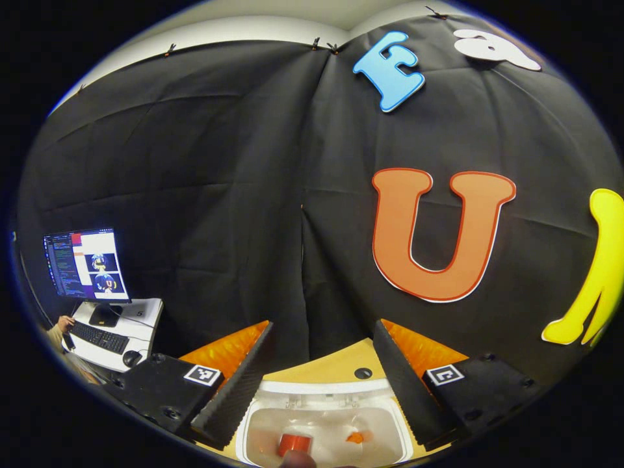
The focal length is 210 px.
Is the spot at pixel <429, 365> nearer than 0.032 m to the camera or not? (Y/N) N
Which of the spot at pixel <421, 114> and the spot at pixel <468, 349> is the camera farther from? spot at pixel <421, 114>
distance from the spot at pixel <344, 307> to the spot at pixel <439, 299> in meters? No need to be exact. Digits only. 0.36
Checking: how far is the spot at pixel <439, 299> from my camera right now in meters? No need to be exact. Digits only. 0.35
